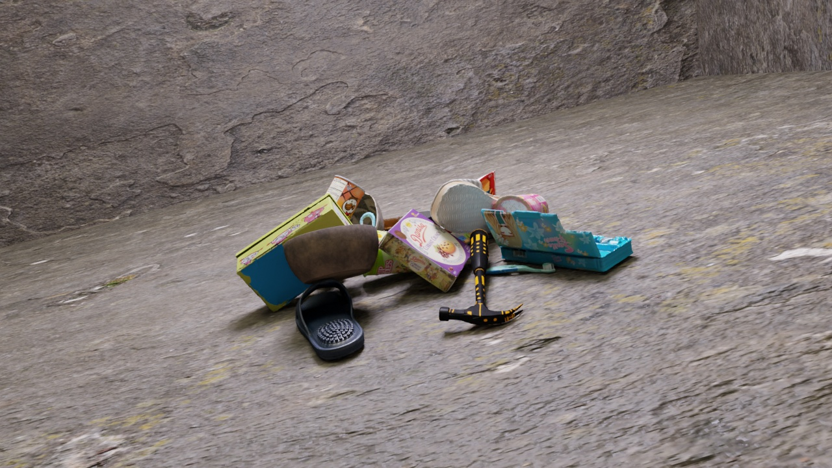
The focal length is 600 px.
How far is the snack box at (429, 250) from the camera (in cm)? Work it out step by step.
Opposite edges: (389, 228), (458, 275)
Actual span parallel to the image plane ≈ 15.4 cm
Apparent span = √((458 − 389)² + (275 − 228)²) = 83 px
Distance from the camera = focal length × actual span ÷ apparent span = 600 × 15.4 ÷ 83 = 111.3 cm
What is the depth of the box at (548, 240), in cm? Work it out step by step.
Opposite edges: (488, 229), (631, 248)
Actual span parallel to the image plane ≈ 25.1 cm
Apparent span = √((631 − 488)² + (248 − 229)²) = 144 px
Distance from the camera = focal length × actual span ÷ apparent span = 600 × 25.1 ÷ 144 = 104.6 cm
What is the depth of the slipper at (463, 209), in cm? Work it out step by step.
Opposite edges: (430, 206), (492, 206)
Actual span parallel to the image plane ≈ 12.6 cm
Apparent span = 492 − 430 = 62 px
Distance from the camera = focal length × actual span ÷ apparent span = 600 × 12.6 ÷ 62 = 121.9 cm
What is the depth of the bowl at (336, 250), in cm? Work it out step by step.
Opposite edges: (286, 259), (378, 245)
Actual span parallel to the image plane ≈ 16.0 cm
Apparent span = √((378 − 286)² + (259 − 245)²) = 93 px
Distance from the camera = focal length × actual span ÷ apparent span = 600 × 16.0 ÷ 93 = 103.2 cm
